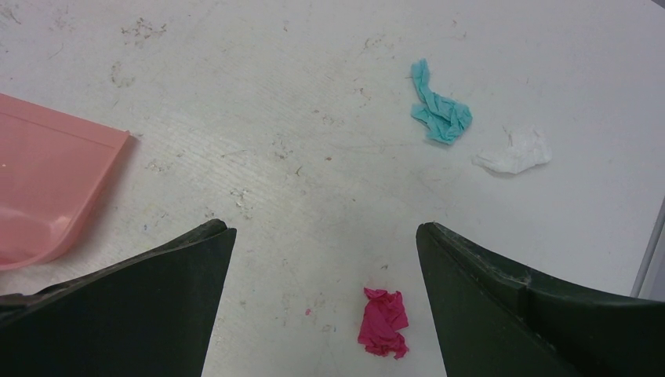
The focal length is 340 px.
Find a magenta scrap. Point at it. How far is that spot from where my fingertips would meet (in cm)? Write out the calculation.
Where the fingertips would meet: at (323, 229), depth ≈ 14.9 cm
Magenta scrap: at (383, 320), depth ≈ 26.7 cm
Ahead = object depth - fingertip depth = 26.7 - 14.9 = 11.8 cm
Right of the fingertips ≈ 4.5 cm
Down from the fingertips ≈ 8.6 cm
Total distance = sqrt(ahead^2 + right^2 + down^2) = sqrt(11.8^2 + 4.5^2 + 8.6^2) = 15.3 cm
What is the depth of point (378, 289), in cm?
28.9
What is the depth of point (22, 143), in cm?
27.3
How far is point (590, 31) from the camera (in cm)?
36.9
